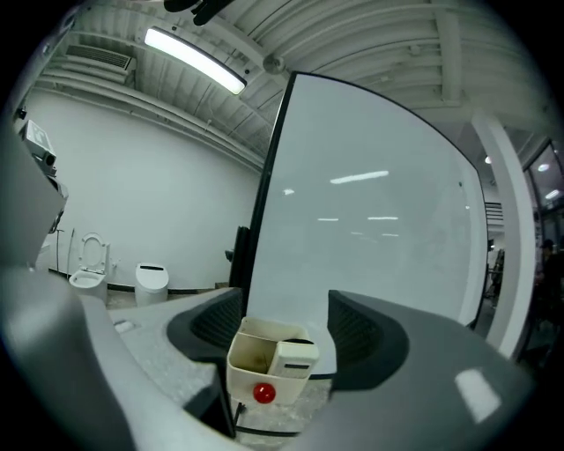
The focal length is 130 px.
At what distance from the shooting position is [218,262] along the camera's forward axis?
88.99 inches

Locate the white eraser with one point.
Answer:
[294,359]

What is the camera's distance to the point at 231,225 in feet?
8.041

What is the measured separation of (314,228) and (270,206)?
0.090 metres

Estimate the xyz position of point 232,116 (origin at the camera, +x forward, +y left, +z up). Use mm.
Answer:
(1687, 815, 1727)

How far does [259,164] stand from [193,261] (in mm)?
2139

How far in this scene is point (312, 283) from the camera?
22.7 cm

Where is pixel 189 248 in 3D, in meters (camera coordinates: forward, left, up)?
(1.892, 1.528, -0.387)

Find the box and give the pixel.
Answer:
[247,353]

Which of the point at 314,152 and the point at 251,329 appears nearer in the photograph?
the point at 251,329

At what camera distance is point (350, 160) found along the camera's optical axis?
10.29 inches

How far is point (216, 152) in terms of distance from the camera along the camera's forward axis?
2140mm

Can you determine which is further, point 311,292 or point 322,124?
point 322,124

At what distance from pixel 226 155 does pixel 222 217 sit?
1.213m

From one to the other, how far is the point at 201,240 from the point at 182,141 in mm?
1730

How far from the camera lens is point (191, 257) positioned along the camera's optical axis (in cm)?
191.0

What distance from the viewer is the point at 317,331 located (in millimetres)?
213

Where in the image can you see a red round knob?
(263, 394)

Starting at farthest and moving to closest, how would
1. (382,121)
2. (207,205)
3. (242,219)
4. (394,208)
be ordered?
(242,219)
(207,205)
(382,121)
(394,208)

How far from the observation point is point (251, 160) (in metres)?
2.337
